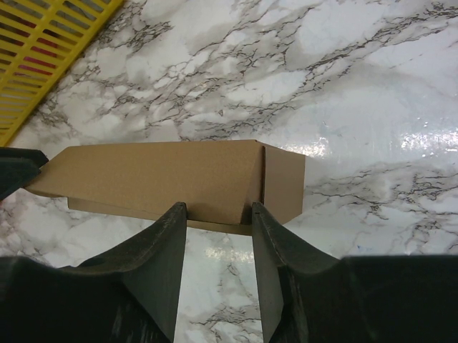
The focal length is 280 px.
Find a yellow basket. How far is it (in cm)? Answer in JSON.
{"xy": [45, 33], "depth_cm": 31.7}
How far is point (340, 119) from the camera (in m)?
0.222
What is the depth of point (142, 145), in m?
0.191
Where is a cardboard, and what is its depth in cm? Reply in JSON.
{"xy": [136, 180], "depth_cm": 17.6}
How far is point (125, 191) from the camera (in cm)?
17.6
